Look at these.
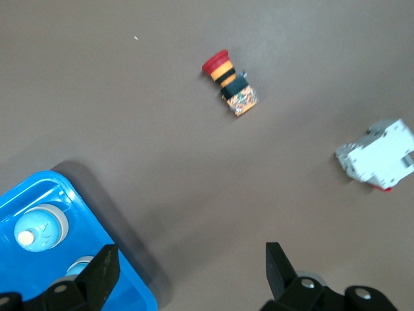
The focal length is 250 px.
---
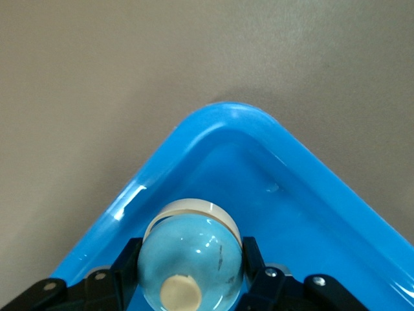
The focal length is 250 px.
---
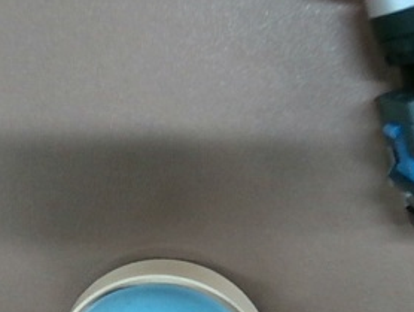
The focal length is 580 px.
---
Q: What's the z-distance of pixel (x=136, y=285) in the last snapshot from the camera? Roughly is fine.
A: The depth is 0.15 m.
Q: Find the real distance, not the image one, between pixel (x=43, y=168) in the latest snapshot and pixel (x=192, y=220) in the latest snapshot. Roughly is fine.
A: It comes to 0.05 m.
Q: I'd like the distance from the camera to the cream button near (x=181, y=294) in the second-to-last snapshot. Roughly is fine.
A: Approximately 0.11 m.
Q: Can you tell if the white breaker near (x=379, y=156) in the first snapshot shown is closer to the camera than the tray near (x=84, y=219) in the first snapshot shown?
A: Yes.
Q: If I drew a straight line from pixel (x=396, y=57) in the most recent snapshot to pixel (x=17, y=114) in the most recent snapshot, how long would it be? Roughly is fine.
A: Roughly 0.11 m in a straight line.
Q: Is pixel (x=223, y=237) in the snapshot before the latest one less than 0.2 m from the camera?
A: Yes.
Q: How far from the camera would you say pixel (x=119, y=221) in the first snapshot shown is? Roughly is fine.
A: About 0.37 m.
